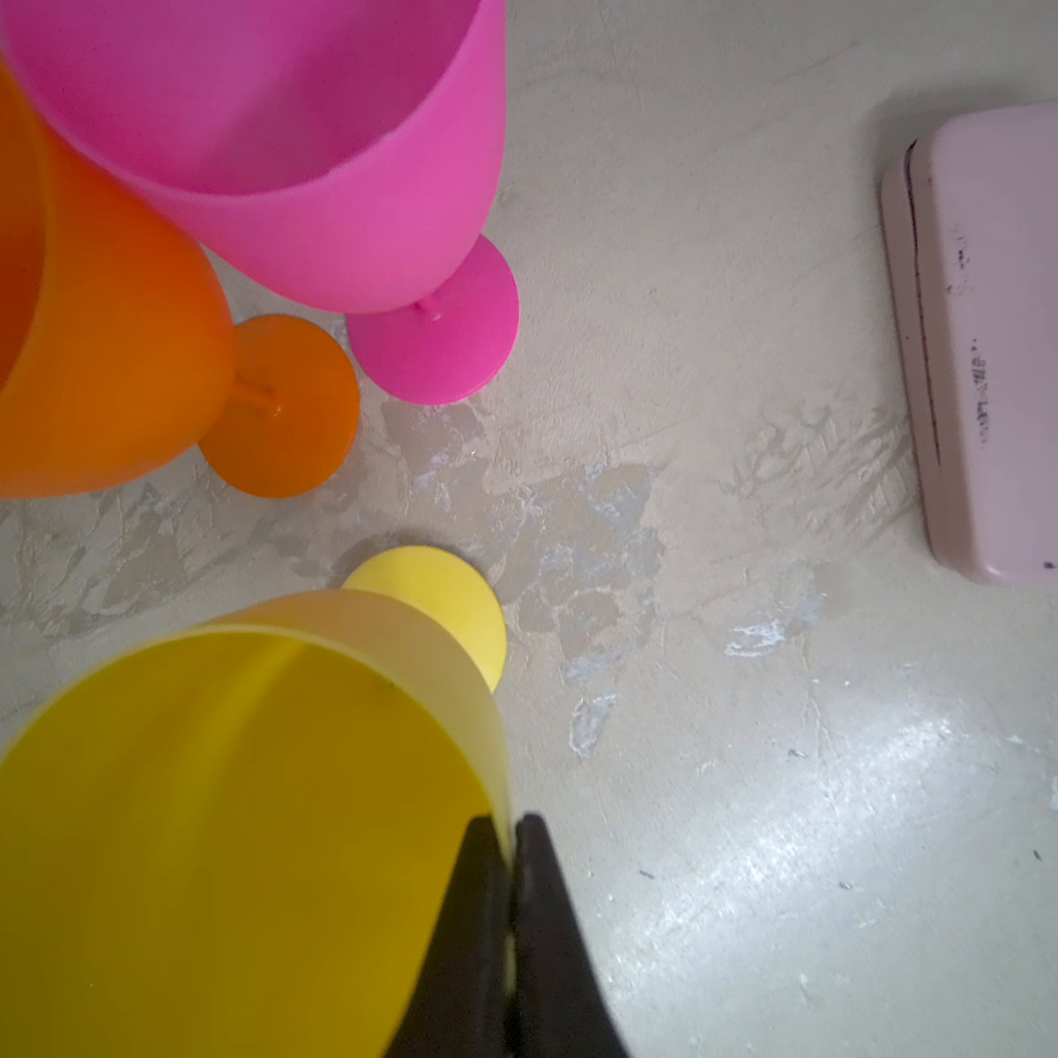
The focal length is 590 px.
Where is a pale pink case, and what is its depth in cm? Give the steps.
Pixel: (1028, 347)
Opposite edges: (991, 109), (1053, 582)
Span in pixels = sqrt((1053 - 991)^2 + (582 - 109)^2) = 477 px
Physical span: about 16.4 cm
Depth = focal length * physical span / span in pixels = 590 * 16.4 / 477 = 20.3 cm
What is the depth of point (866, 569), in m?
0.245
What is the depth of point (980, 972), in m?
0.241
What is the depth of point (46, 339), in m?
0.095
